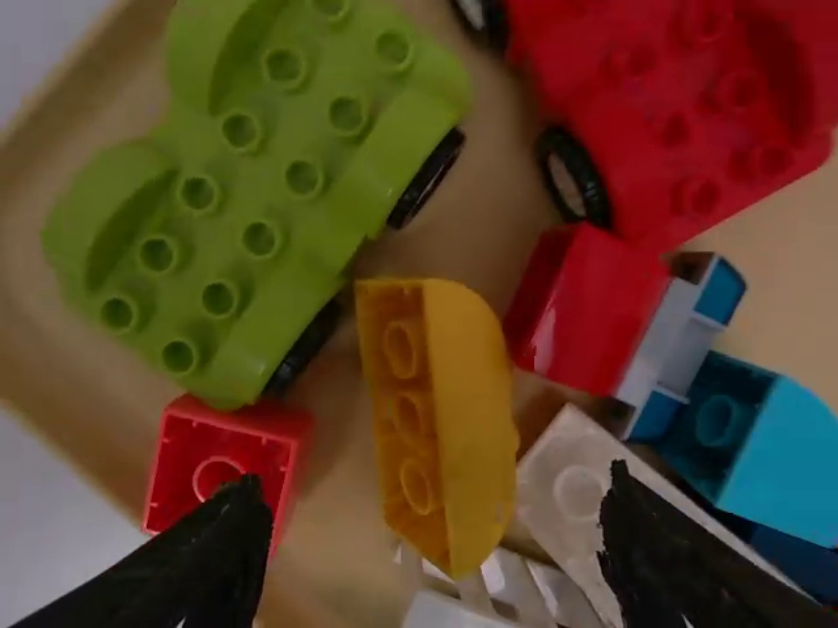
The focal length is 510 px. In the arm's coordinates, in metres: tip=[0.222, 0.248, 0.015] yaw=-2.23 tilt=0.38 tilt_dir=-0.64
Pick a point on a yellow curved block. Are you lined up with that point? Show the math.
Yellow curved block: pixel (452, 419)
Spot straight below the gripper: (432, 487)
Offset right in the image ~ 0.005 m
Offset up in the image ~ 0.014 m
Image right, in the arm's axes = (cos(yaw), sin(yaw)) = (cos(-2.23), sin(-2.23)) = (-0.612, -0.790)
Image up, in the arm's axes = (-sin(yaw), cos(yaw)) = (0.790, -0.612)
Move = offset right * image right + offset up * image up = 0.005 * (-0.612, -0.790) + 0.014 * (0.790, -0.612) = (0.008, -0.013) m
Target = tip + move = (0.222, 0.248) + (0.008, -0.013) = (0.230, 0.235) m
Length of the move = sqrt(0.008**2 + (-0.013)**2) = 0.015 m
Lined up (within 0.02 m)? 0.015 < 0.02, so yes
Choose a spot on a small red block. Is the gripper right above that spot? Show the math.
Small red block: pixel (223, 466)
Spot straight below the gripper: (432, 487)
Offset right in the image ~ -0.050 m
Offset up in the image ~ -0.004 m
Image right, in the arm's axes = (cos(yaw), sin(yaw)) = (cos(-2.23), sin(-2.23)) = (-0.612, -0.790)
Image up, in the arm's axes = (-sin(yaw), cos(yaw)) = (0.790, -0.612)
Move = offset right * image right + offset up * image up = -0.050 * (-0.612, -0.790) + (-0.004) * (0.790, -0.612) = (0.027, 0.042) m
Target = tip + move = (0.222, 0.248) + (0.027, 0.042) = (0.249, 0.290) m
Length of the move = sqrt(0.027**2 + 0.042**2) = 0.050 m
Lined up (within 0.02 m)? 0.050 >= 0.02, so no
